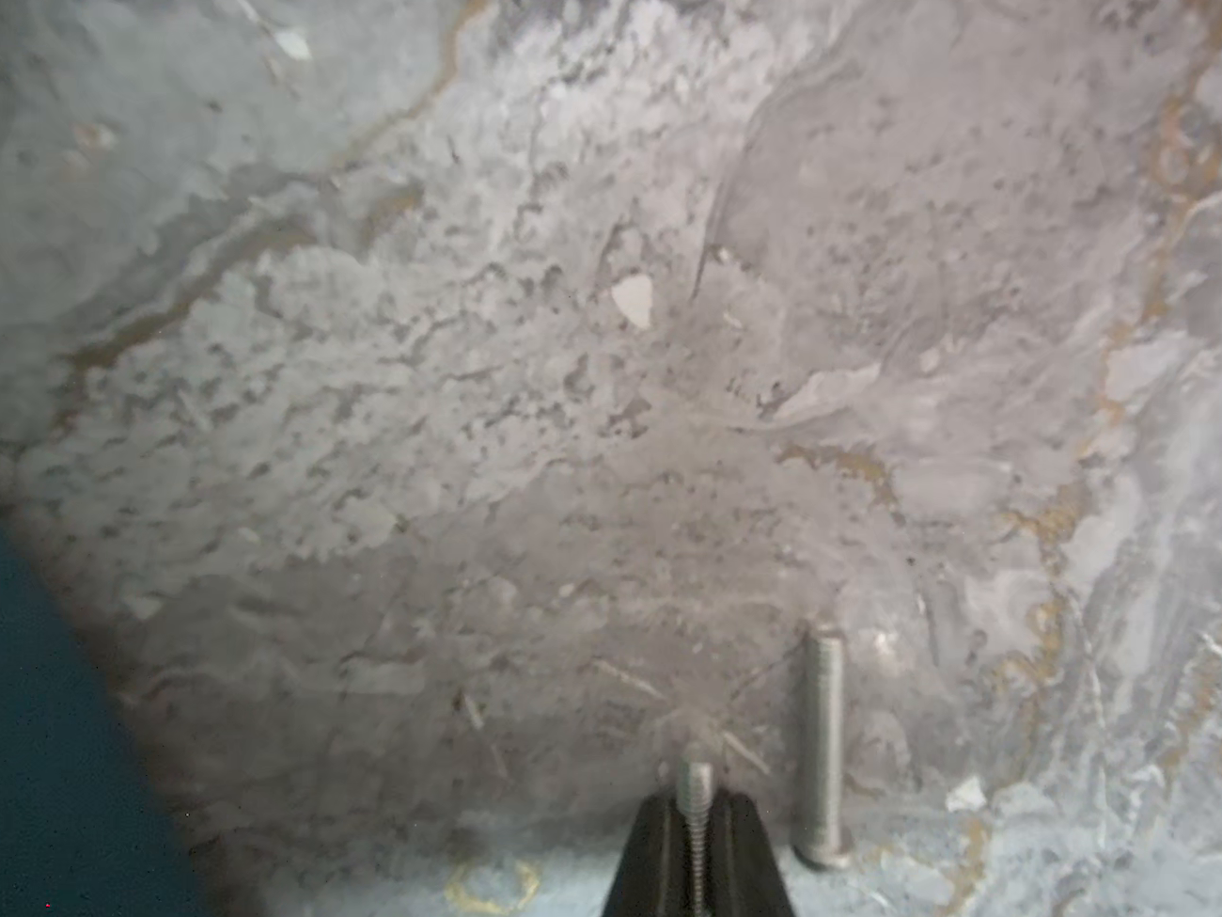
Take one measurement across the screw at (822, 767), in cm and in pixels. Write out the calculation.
Physical span: about 3.8 cm
Opposite edges: (822, 628), (822, 868)
Apparent span = 868 - 628 = 240 px
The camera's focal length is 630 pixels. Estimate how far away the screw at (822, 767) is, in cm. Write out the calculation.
Distance = focal length * physical span / apparent span = 630 * 3.8 / 240 = 10.0 cm
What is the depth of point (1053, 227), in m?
0.081
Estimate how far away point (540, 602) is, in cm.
8.9
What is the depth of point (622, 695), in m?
0.092
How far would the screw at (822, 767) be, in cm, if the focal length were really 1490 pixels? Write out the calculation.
Distance = focal length * physical span / apparent span = 1490 * 3.8 / 240 = 23.6 cm
